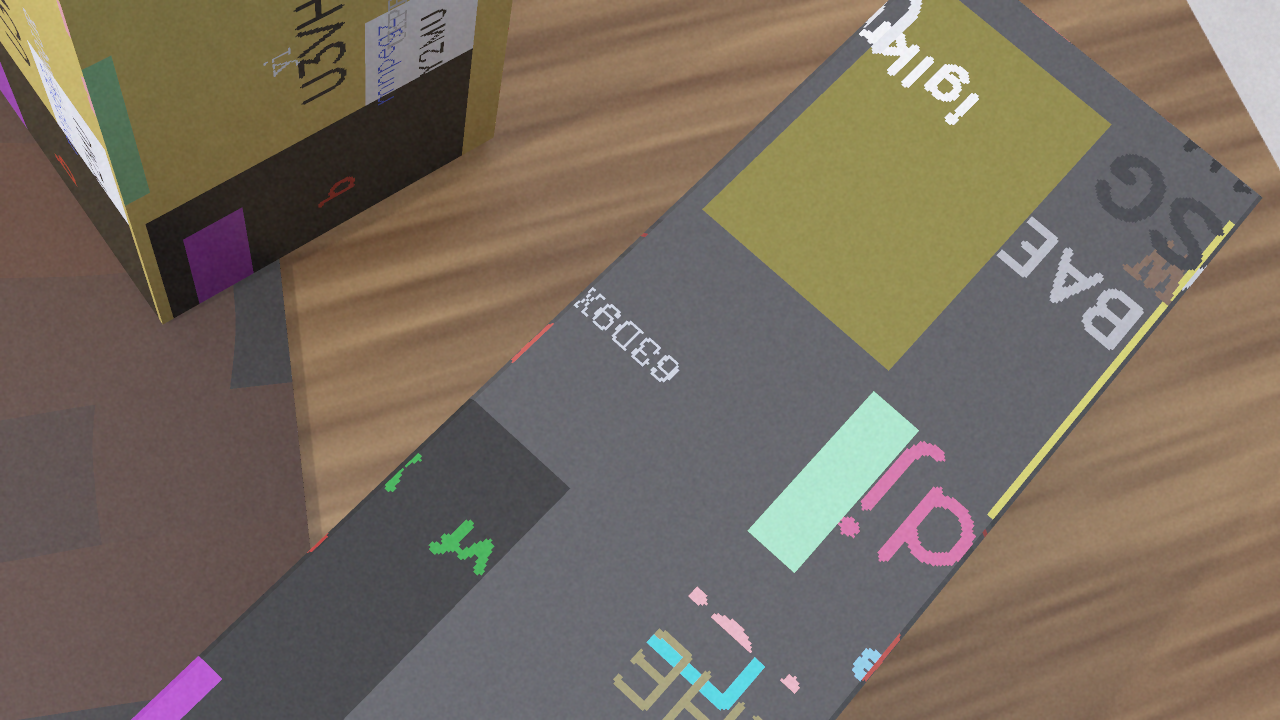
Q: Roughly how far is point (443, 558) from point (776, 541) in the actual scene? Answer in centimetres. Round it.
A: 5
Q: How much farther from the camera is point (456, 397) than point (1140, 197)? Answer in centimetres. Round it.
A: 4
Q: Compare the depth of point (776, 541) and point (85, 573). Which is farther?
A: point (85, 573)
